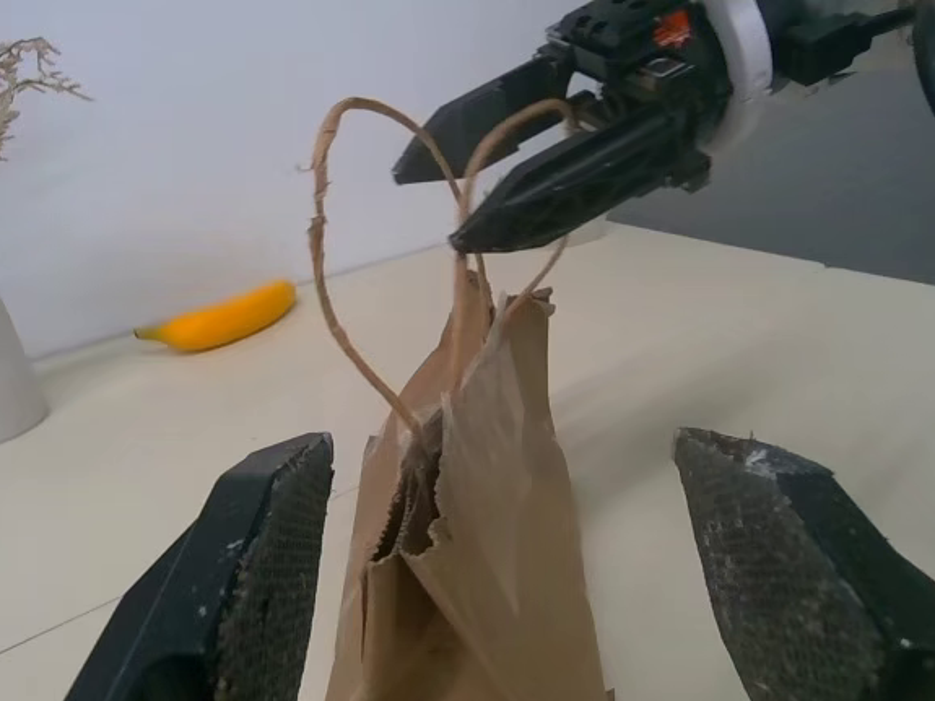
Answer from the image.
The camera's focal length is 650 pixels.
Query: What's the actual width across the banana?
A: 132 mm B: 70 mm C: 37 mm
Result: C: 37 mm
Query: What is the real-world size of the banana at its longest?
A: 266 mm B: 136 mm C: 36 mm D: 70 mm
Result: B: 136 mm
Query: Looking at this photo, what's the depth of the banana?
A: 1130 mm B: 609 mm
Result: B: 609 mm
